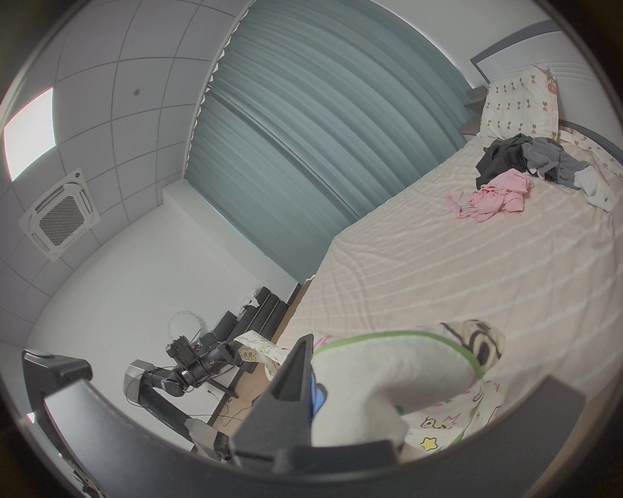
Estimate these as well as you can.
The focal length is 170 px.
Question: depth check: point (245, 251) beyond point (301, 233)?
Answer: yep

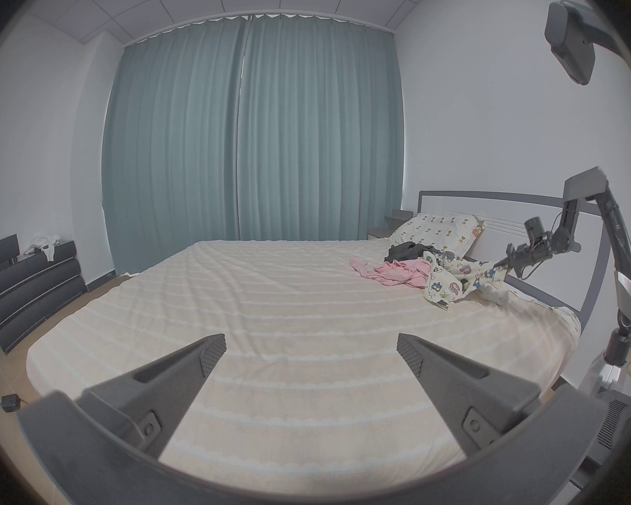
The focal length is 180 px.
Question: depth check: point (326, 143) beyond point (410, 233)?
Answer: yep

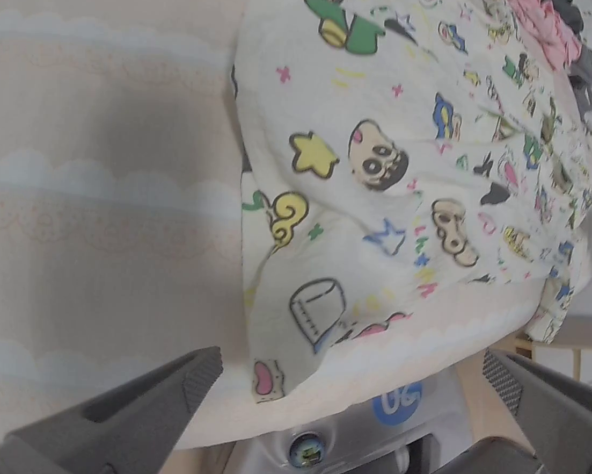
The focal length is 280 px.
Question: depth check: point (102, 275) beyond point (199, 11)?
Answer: nope

